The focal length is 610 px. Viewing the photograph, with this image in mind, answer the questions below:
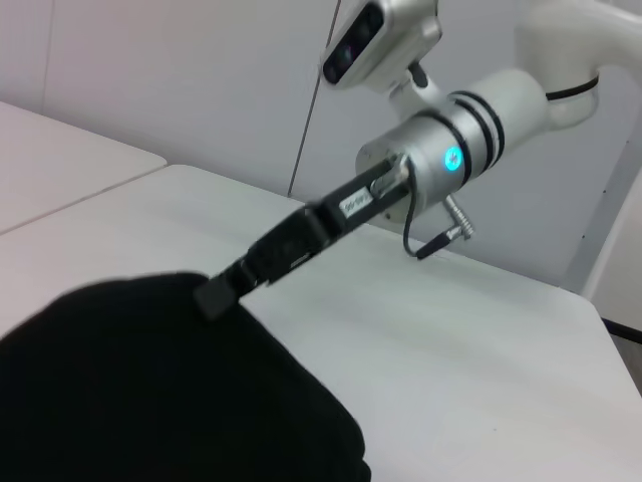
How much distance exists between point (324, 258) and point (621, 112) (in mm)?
392

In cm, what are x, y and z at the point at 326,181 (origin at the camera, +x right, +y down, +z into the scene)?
(1.7, -8.5, 82.1)

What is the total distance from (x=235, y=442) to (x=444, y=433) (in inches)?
6.35

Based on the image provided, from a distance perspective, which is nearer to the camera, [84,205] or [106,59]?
[84,205]

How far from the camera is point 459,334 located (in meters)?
0.584

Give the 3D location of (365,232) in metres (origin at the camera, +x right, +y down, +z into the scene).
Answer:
(0.066, -0.015, 0.784)

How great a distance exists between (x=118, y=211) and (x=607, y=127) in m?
0.568

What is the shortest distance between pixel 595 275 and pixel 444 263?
6.235 feet

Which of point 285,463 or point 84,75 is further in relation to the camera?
point 84,75

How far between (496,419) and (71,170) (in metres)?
0.525

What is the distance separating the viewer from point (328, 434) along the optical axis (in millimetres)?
378

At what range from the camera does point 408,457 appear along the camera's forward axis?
0.399 meters

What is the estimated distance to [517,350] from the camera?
1.926 ft

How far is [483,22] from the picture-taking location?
71.5cm

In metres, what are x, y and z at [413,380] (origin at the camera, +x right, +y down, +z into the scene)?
(0.079, 0.108, 0.487)

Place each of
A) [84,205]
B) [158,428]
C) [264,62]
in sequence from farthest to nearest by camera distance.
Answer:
[264,62] > [84,205] > [158,428]

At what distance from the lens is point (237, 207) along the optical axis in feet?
2.423

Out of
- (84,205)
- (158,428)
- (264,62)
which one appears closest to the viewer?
(158,428)

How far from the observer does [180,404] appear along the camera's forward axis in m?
0.366

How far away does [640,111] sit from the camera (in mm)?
724

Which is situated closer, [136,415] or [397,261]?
[136,415]

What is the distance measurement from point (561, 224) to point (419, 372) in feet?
1.251

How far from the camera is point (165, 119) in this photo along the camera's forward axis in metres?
0.840
